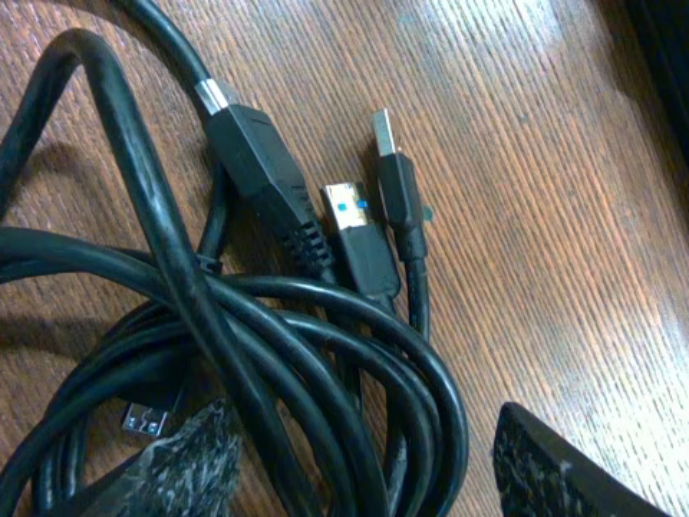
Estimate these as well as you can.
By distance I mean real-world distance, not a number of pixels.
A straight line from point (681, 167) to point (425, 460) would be 12.6 cm long.
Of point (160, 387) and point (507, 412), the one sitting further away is point (160, 387).
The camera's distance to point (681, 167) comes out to 14.6 cm.
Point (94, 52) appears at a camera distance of 9.0 cm.
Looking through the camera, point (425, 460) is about 11.5 cm away.
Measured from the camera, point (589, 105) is 14.1 cm away.
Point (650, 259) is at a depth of 14.5 cm.
